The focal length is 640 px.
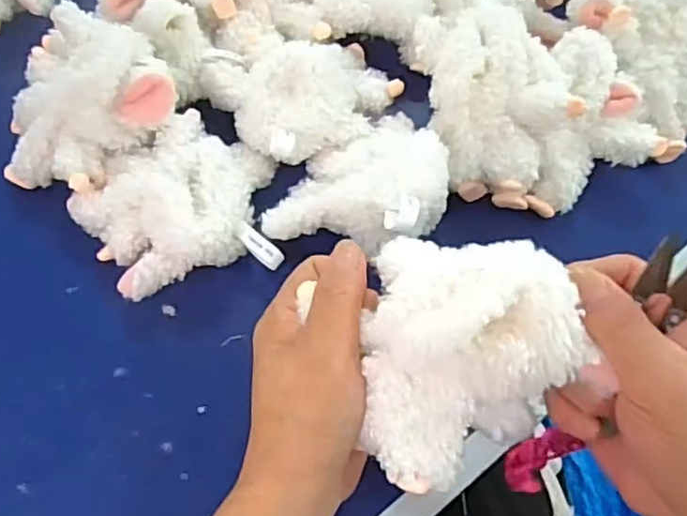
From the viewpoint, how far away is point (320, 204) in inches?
15.26

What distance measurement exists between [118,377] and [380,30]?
30.0 centimetres

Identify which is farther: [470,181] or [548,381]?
[470,181]

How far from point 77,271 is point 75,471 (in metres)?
0.124

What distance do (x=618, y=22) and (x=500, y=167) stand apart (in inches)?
5.73

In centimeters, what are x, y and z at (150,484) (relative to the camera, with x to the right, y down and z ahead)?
(-10.8, 12.6, 35.1)

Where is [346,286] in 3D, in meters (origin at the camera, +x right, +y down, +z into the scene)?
(0.001, 0.014, 0.305)

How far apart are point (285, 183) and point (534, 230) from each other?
0.173 m

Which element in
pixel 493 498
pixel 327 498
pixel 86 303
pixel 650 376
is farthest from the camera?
pixel 493 498

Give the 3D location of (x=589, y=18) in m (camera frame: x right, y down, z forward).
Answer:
(0.171, -0.167, 0.459)

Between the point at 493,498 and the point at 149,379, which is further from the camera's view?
the point at 493,498

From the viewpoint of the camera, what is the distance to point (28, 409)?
0.369 meters

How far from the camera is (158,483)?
1.151 ft

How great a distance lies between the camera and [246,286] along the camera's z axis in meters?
0.404

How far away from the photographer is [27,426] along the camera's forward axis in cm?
36.6

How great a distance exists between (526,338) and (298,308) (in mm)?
108

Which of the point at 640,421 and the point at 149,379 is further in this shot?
the point at 149,379

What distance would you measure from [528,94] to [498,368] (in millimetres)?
197

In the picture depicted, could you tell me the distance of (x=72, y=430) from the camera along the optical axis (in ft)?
1.200

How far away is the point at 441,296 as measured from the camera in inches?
11.15

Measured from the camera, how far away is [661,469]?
0.277 m

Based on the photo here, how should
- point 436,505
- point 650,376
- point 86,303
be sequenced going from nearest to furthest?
point 650,376, point 436,505, point 86,303

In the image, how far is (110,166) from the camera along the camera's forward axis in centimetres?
41.2
